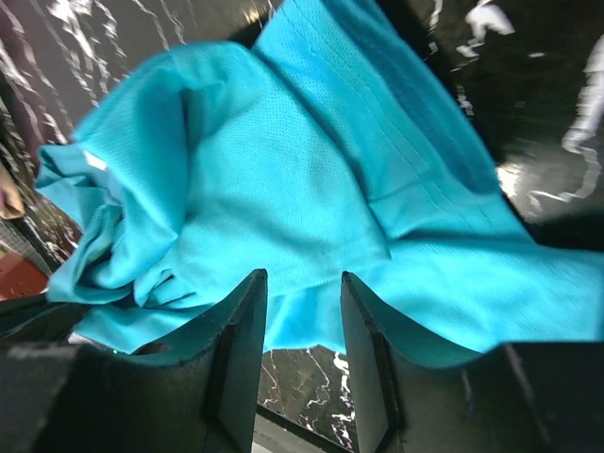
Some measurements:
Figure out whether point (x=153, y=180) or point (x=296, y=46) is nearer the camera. point (x=296, y=46)
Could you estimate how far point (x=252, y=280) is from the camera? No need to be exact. 13 cm
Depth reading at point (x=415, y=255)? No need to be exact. 18 cm
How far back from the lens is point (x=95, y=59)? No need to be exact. 22 cm
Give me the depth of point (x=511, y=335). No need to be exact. 18 cm
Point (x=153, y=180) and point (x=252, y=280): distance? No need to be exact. 8 cm
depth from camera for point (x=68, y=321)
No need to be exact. 29 cm
